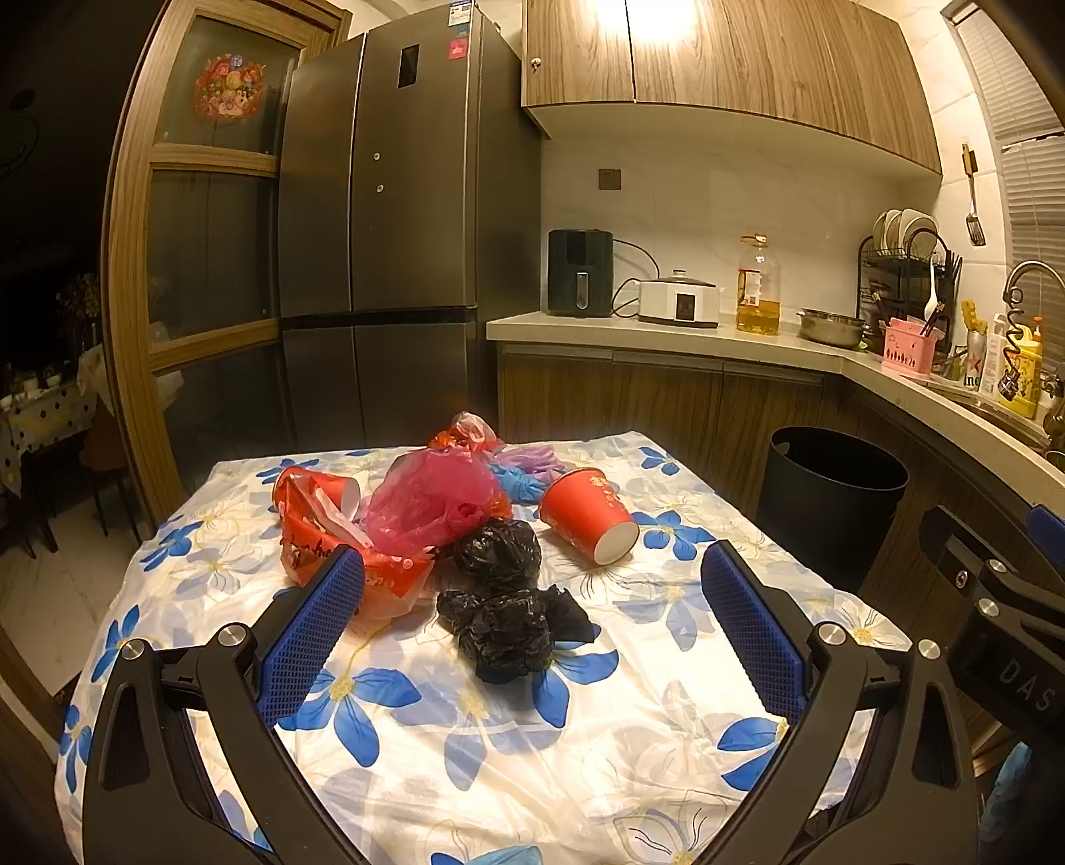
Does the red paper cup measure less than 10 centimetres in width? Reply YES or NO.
YES

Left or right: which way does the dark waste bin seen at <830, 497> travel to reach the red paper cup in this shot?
left

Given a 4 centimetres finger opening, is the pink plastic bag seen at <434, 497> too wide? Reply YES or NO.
YES

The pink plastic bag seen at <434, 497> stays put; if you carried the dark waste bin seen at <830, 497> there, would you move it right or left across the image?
left

